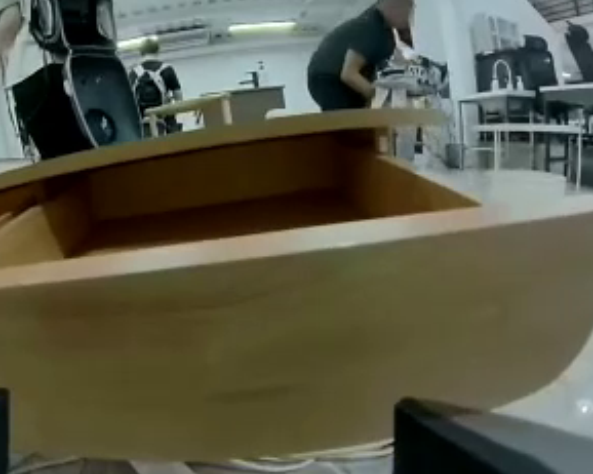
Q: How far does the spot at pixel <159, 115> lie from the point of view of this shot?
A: Around 124 centimeters
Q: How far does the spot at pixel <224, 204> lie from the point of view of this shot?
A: Around 38 centimeters
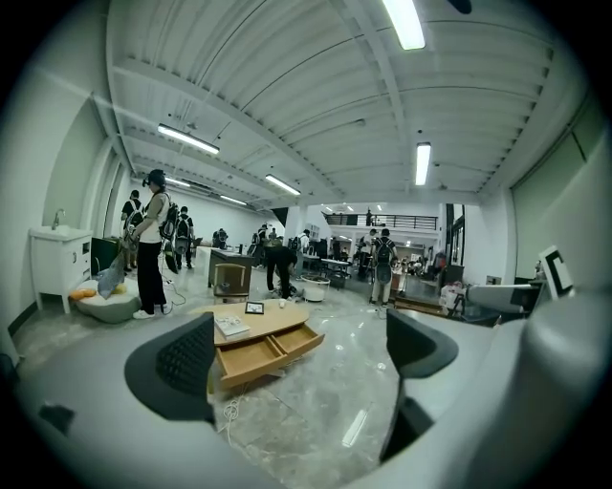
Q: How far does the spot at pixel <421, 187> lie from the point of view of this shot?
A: Around 286 centimeters
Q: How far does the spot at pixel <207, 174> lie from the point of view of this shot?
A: Around 388 centimeters
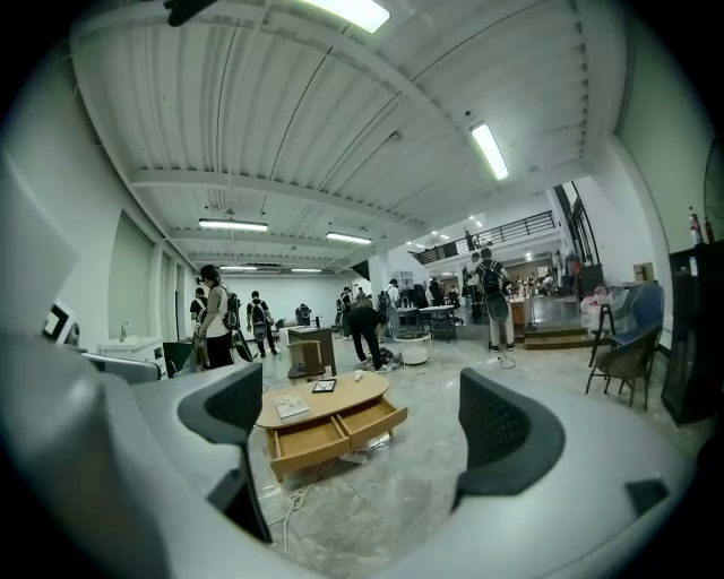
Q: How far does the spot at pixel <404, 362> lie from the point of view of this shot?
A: Around 255 centimeters
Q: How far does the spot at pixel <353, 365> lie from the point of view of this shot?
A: Around 282 centimeters
